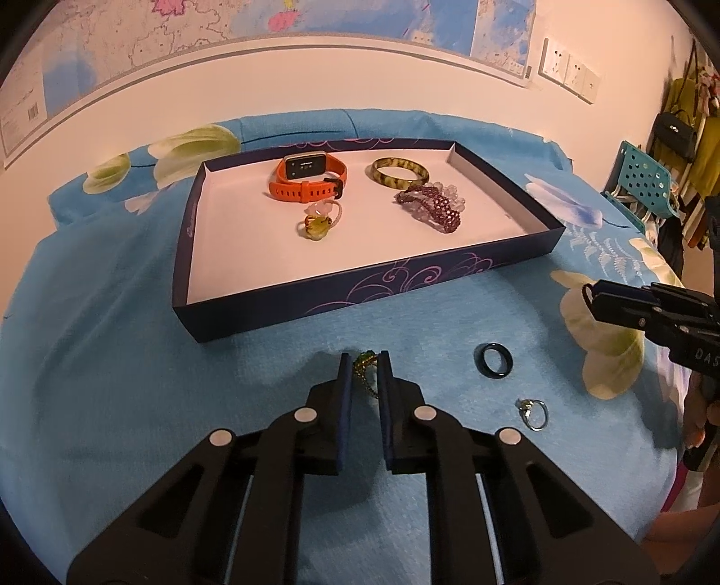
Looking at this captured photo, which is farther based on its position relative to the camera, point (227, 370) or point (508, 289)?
point (508, 289)

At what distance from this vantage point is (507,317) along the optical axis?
165 mm

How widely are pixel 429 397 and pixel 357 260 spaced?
3.92 inches

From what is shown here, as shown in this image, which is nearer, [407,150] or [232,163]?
[232,163]

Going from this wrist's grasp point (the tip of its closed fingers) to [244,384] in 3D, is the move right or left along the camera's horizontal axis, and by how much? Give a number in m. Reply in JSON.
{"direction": "left", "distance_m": 0.058}

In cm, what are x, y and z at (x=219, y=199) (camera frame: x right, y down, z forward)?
(-13.1, -8.3, 22.0)

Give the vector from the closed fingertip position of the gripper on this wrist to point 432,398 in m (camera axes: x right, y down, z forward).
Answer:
(0.035, 0.019, -0.003)

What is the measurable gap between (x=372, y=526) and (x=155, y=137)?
43.1cm

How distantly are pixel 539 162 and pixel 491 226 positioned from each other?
36.4 centimetres

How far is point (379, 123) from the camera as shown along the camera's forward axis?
0.325 m

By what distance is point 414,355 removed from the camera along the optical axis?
0.142 m

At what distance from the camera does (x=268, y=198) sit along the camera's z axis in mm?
224

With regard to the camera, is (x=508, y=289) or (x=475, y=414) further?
(x=508, y=289)

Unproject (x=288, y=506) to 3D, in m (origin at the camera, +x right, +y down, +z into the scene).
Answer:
(-0.016, 0.047, 0.045)

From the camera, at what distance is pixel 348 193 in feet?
0.781

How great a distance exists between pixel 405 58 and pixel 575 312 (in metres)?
0.371

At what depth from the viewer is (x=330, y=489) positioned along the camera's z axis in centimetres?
9.5

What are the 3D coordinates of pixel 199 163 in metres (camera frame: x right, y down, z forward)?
(-0.204, -0.158, 0.276)

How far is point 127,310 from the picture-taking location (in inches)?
5.30

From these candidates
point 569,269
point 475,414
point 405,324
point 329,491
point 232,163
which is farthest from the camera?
point 232,163

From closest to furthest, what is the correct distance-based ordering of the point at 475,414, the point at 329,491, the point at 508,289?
the point at 329,491 → the point at 475,414 → the point at 508,289

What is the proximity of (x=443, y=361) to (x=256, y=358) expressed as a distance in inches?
3.89

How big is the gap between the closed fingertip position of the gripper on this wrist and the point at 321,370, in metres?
0.021

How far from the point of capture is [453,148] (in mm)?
307

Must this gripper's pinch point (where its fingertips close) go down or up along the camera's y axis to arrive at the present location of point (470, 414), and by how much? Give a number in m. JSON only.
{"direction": "down", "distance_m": 0.028}

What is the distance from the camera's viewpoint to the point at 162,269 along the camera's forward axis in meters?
0.161

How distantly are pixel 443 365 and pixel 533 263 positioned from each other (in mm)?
136
